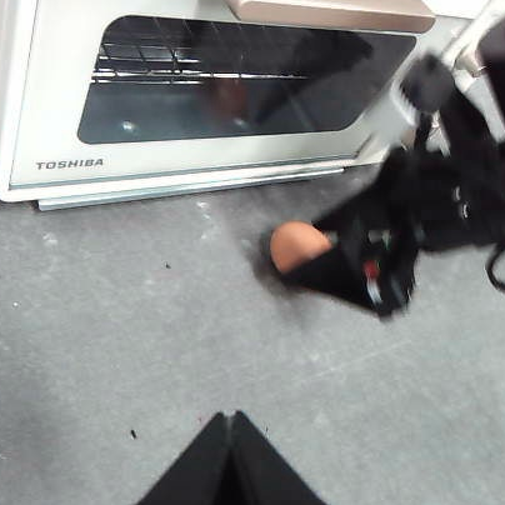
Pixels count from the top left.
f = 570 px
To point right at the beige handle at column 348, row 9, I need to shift 0.056 m to the right and 0.102 m up.
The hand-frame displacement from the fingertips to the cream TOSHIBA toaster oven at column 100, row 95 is 0.068 m to the left, 0.063 m up and 0.205 m forward.
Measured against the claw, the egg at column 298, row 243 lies right.
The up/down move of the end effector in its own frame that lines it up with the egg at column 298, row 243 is 0.039 m down.
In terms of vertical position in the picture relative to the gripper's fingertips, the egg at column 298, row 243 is further up.
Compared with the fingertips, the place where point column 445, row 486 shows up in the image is lower.
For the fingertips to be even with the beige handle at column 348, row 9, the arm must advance 0.203 m.
